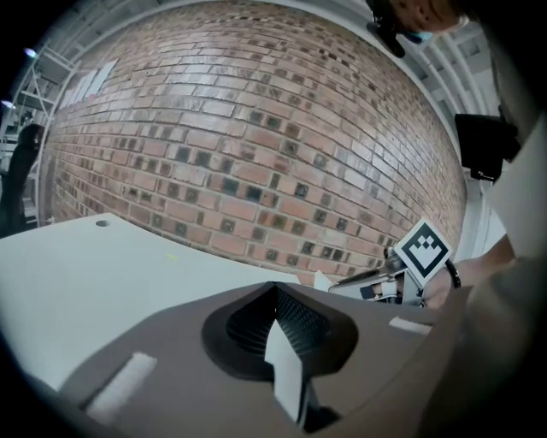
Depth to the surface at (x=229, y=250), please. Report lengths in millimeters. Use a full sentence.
The surface at (x=229, y=250) sits 408 mm from the camera.
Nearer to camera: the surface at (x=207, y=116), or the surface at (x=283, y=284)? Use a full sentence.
When the surface at (x=207, y=116) and the surface at (x=283, y=284) are compared by distance to the camera, the closer is the surface at (x=283, y=284).
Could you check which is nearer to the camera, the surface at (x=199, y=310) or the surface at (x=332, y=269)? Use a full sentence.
In the depth comparison of the surface at (x=199, y=310) and the surface at (x=332, y=269), the closer one is the surface at (x=199, y=310).
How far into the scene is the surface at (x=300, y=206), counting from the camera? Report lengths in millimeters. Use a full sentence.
The surface at (x=300, y=206) sits 414 mm from the camera.
